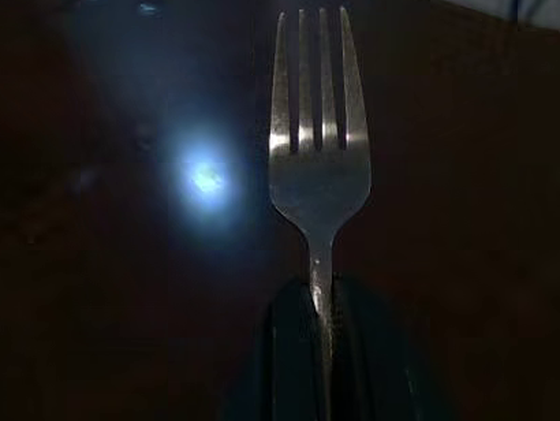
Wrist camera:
<question>What distance is the silver fork at pixel (318, 160) from the camera at? Give it in centimetres.</question>
<answer>Approximately 13.1 cm</answer>
<question>Estimate the distance between the camera and the point at (451, 317). Give it in centimetres.</question>
<answer>Approximately 23.6 cm</answer>
